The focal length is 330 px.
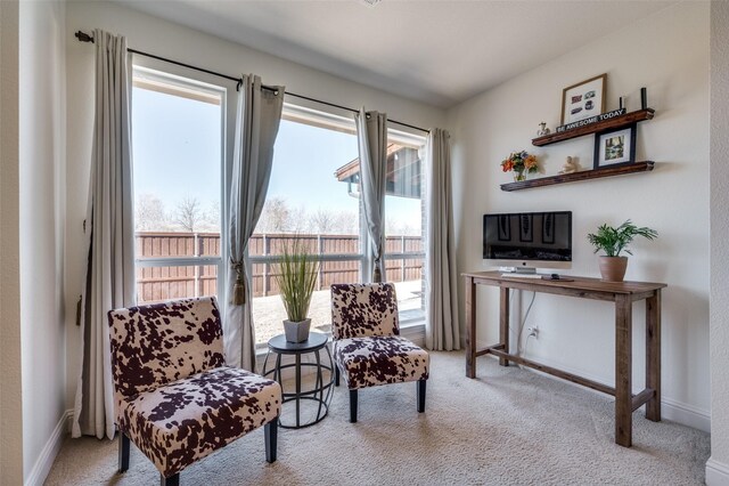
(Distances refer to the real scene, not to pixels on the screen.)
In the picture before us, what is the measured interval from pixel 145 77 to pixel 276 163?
1.02 m

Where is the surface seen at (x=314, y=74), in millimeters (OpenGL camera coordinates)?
(-432, 1466, -2848)

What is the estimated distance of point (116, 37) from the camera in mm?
1975

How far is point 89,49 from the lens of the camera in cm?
203

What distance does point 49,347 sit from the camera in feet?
5.61

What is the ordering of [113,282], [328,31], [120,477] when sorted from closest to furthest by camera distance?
1. [120,477]
2. [113,282]
3. [328,31]

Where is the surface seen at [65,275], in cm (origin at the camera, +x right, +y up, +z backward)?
(-180, -19, -196)

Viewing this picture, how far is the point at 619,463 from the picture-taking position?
1.67m

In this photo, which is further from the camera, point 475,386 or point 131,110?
point 475,386

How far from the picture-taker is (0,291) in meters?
1.29

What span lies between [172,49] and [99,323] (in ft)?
6.08

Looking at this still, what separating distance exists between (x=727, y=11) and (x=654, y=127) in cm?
79

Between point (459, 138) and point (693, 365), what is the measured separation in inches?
104

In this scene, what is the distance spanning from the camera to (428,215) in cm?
338

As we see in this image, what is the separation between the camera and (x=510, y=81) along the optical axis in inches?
120

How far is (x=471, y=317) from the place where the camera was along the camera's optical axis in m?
2.79

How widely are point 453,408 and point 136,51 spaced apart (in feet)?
10.3

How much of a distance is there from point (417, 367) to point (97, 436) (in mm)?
1913

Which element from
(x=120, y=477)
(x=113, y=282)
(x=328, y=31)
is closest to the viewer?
(x=120, y=477)

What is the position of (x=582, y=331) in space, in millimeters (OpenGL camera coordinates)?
(1704, -690, -2551)

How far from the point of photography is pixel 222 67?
8.00ft

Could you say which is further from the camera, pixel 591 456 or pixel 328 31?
pixel 328 31

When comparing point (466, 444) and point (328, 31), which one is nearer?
point (466, 444)
